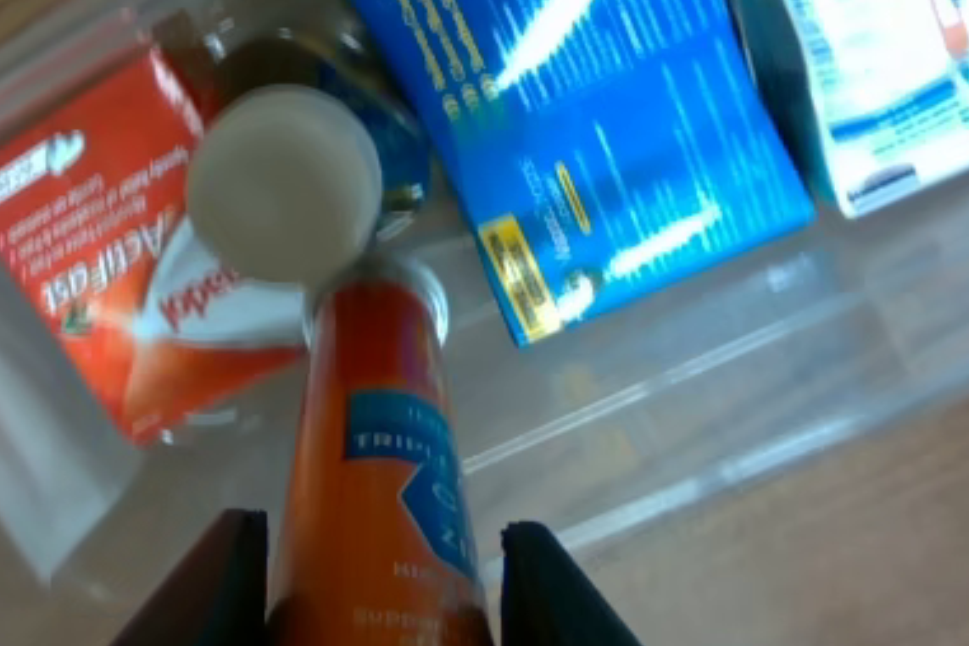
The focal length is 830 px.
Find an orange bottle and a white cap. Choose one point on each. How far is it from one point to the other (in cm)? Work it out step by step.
Orange bottle: at (380, 626), depth ≈ 7.7 cm
White cap: at (283, 189), depth ≈ 12.5 cm
Gap in the image plane ≈ 4.8 cm
Depth gap = 12.5 − 7.7 = 4.8 cm
Distance = √(gap in the image plane² + depth gap²) = √(4.8² + 4.8²) = 6.8 cm
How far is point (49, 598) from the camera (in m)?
0.30
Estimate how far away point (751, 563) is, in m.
0.28
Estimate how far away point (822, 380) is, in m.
0.26
